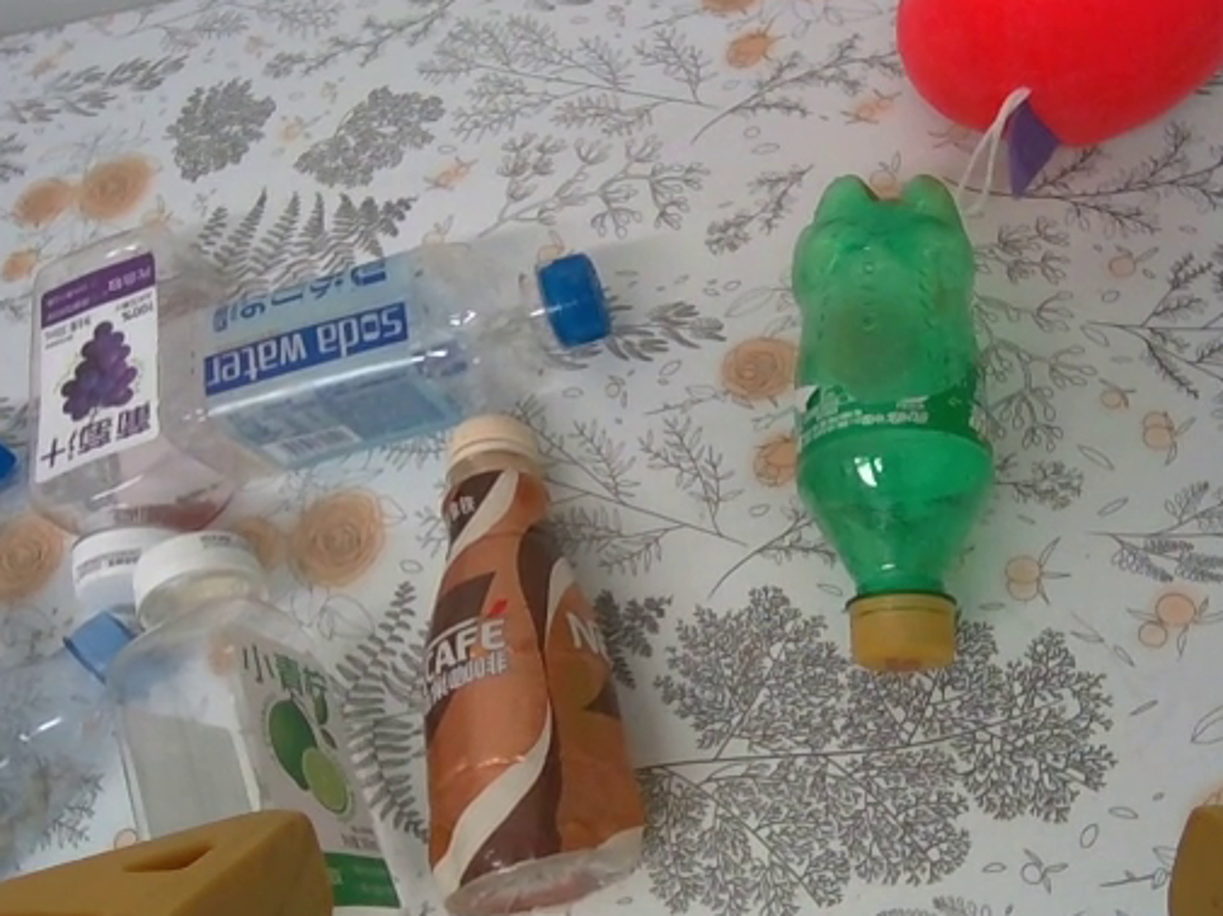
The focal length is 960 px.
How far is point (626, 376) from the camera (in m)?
0.370
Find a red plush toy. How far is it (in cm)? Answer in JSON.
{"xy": [1093, 15], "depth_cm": 29.5}
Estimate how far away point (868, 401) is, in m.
0.280
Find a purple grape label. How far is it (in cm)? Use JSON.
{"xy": [100, 376], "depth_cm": 36.9}
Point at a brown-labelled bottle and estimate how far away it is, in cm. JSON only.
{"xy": [512, 682], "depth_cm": 27.0}
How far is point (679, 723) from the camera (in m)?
0.316
